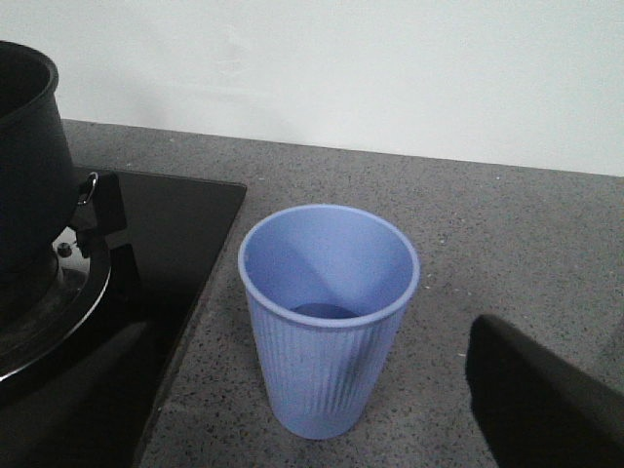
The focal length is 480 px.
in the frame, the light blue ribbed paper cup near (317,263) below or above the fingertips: above
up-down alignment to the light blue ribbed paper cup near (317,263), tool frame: 4.4 centimeters down
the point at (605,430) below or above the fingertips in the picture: below
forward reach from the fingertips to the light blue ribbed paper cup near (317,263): 14.3 centimeters
